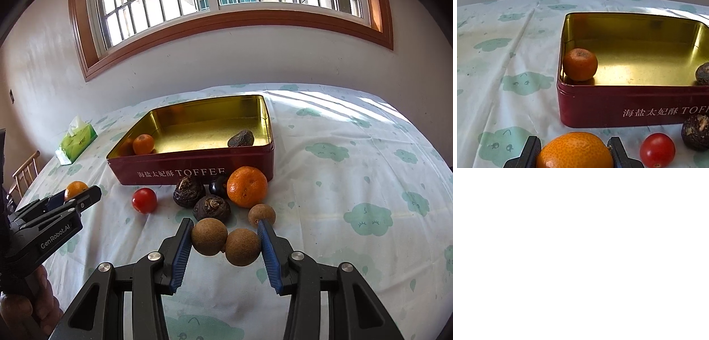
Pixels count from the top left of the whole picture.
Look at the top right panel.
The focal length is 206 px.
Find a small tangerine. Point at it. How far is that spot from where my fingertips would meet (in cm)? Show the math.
Where the fingertips would meet: pixel (573, 141), depth ≈ 13.1 cm
Small tangerine: pixel (580, 64), depth ≈ 23.5 cm
Ahead = object depth - fingertip depth = 23.5 - 13.1 = 10.4 cm
Right of the fingertips ≈ 0.8 cm
Down from the fingertips ≈ -6.3 cm
Total distance = √(ahead² + right² + down²) = √(10.4² + 0.8² + (-6.3)²) = 12.2 cm
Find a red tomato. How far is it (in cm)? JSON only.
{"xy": [657, 150], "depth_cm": 14.9}
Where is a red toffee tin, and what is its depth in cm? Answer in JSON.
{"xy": [656, 111], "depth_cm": 18.2}
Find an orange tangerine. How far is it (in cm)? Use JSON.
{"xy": [574, 165], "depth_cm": 9.0}
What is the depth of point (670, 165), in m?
0.160
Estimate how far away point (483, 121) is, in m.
0.203
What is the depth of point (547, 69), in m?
0.271
